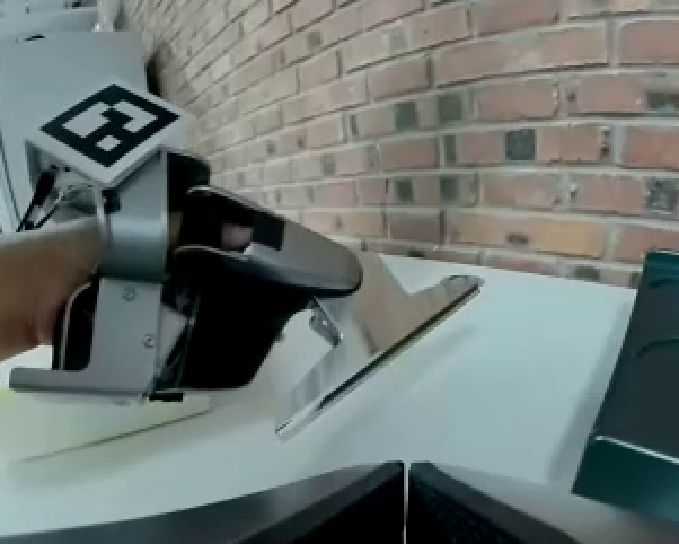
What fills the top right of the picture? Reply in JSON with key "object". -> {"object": "brick wall"}
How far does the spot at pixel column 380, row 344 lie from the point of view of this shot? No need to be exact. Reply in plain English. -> About 19 centimeters from the camera.
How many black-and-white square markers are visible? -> There is one black-and-white square marker.
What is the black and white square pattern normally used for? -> Visual tracking by a camera
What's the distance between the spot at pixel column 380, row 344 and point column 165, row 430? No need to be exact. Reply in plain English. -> Straight line: 20 centimeters.
